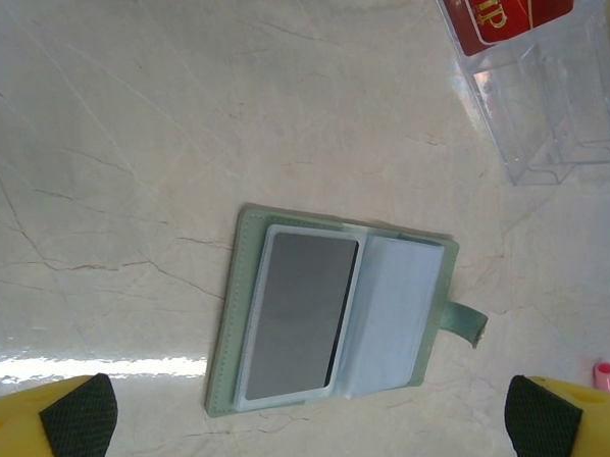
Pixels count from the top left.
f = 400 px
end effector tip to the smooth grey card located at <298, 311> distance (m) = 0.11
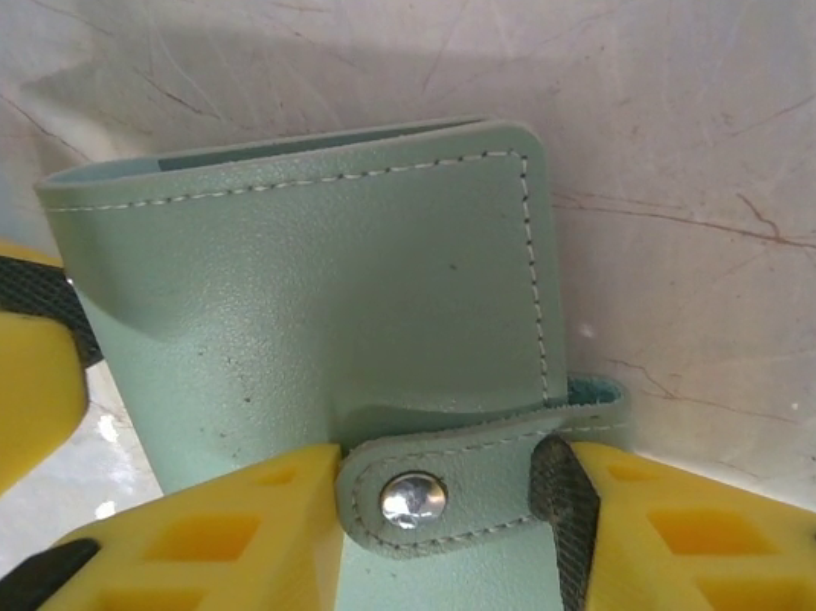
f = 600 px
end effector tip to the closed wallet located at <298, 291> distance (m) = 0.04
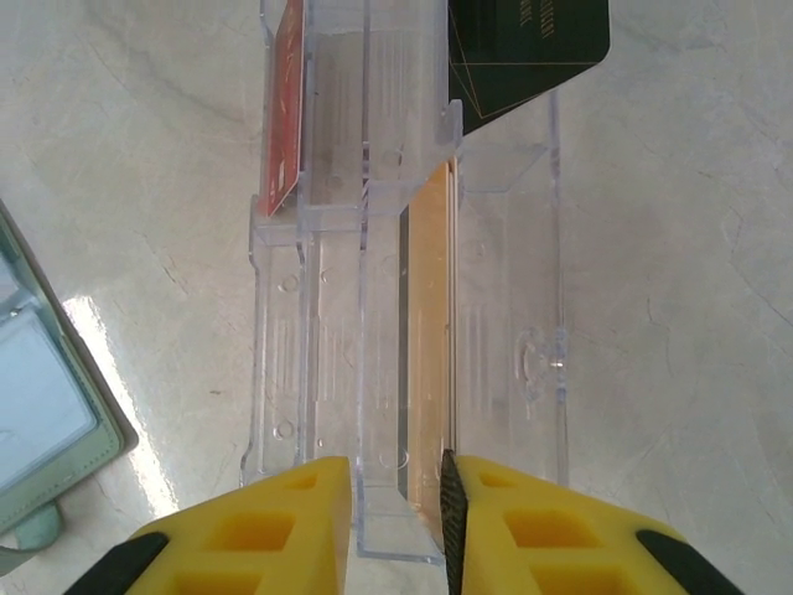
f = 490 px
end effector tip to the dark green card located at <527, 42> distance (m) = 0.10
